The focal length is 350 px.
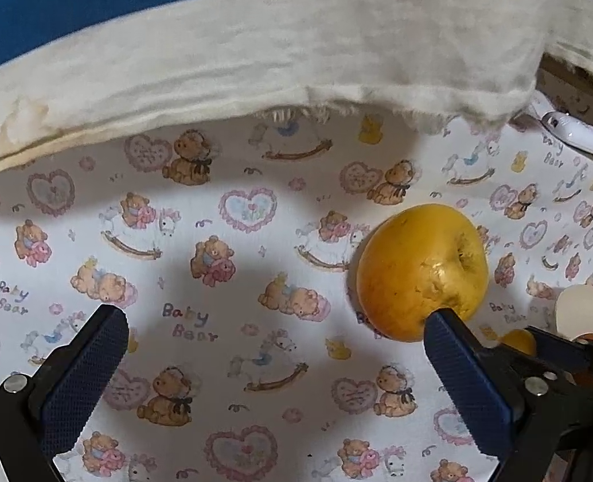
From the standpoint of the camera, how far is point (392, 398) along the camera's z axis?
0.197 meters

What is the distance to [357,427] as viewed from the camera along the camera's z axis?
17.9 cm

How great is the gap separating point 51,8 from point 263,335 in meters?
0.209

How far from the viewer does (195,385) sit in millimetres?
182

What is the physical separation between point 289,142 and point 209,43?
0.315 ft

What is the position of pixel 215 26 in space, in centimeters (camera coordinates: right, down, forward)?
(-2.6, -7.1, 10.0)

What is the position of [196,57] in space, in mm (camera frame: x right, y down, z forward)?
(-33, -62, 105)

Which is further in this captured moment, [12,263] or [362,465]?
[12,263]

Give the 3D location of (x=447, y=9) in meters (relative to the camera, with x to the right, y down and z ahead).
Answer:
(0.042, -0.061, 0.074)

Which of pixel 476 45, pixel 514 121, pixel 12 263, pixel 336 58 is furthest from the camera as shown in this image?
pixel 514 121

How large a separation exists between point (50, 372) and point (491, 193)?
28.8cm

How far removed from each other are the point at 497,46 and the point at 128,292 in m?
0.236

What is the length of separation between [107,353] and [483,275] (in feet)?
0.684

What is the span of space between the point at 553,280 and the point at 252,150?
0.352 meters

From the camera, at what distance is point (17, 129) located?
0.331ft

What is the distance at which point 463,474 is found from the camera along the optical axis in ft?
0.516

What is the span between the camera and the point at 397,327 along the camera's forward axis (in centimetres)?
20.4

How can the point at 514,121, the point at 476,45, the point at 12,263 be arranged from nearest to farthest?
the point at 476,45
the point at 12,263
the point at 514,121

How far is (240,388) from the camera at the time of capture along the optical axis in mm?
187

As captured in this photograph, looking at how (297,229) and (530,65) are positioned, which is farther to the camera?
(297,229)

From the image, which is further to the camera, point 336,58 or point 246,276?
point 246,276

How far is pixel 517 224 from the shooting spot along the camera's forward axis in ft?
0.892

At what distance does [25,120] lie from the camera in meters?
0.101
